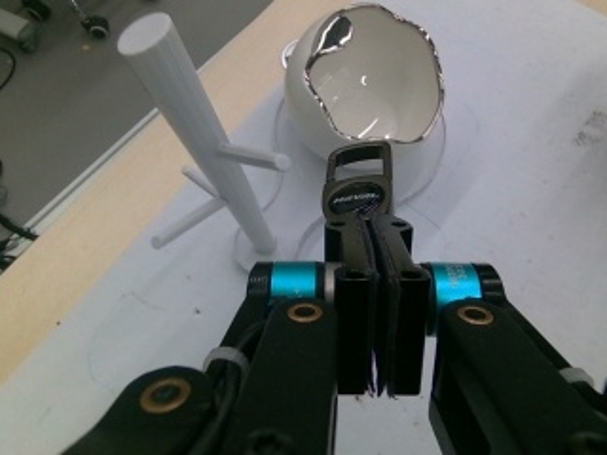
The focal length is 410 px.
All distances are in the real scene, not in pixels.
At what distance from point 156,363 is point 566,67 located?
0.501 metres

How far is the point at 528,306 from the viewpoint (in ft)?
1.140

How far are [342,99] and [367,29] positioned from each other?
0.209 feet

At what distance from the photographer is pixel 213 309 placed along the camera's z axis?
0.364 meters

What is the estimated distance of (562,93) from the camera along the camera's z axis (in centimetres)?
41.3

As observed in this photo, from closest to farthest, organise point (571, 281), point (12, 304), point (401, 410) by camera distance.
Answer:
1. point (401, 410)
2. point (571, 281)
3. point (12, 304)

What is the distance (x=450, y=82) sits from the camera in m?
0.425

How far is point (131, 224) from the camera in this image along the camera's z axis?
411mm

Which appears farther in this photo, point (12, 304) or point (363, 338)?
point (12, 304)

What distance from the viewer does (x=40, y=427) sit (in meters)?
0.343

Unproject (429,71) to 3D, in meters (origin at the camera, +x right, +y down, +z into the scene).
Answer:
(0.109, -0.135, 0.348)

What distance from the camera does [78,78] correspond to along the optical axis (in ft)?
4.250

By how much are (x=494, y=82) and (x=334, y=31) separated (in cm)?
20.1

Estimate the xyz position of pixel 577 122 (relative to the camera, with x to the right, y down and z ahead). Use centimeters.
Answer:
(27.8, -10.7, 40.1)

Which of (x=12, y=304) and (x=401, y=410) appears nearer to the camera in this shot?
(x=401, y=410)

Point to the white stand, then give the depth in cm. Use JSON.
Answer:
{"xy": [198, 133], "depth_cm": 19.4}

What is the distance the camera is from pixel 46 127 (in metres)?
1.244

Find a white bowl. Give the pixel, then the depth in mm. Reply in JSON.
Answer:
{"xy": [372, 86], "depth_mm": 384}

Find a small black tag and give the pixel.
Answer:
[359, 184]

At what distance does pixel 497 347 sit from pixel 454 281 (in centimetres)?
2.3
